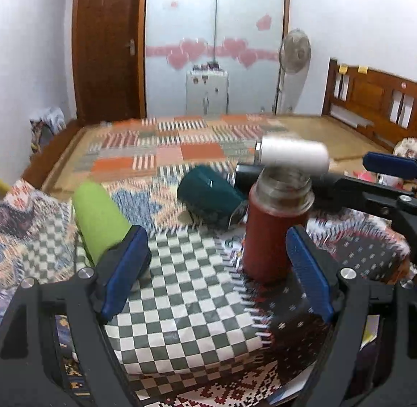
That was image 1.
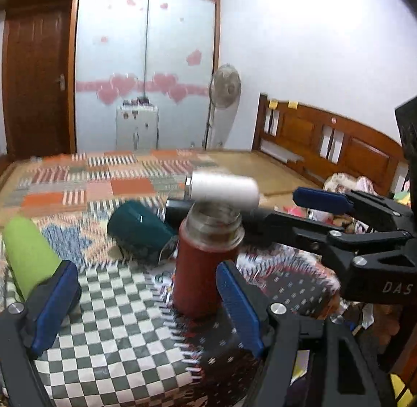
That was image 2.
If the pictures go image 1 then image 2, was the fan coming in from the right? Yes.
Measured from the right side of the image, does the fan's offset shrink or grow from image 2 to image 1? Shrink.
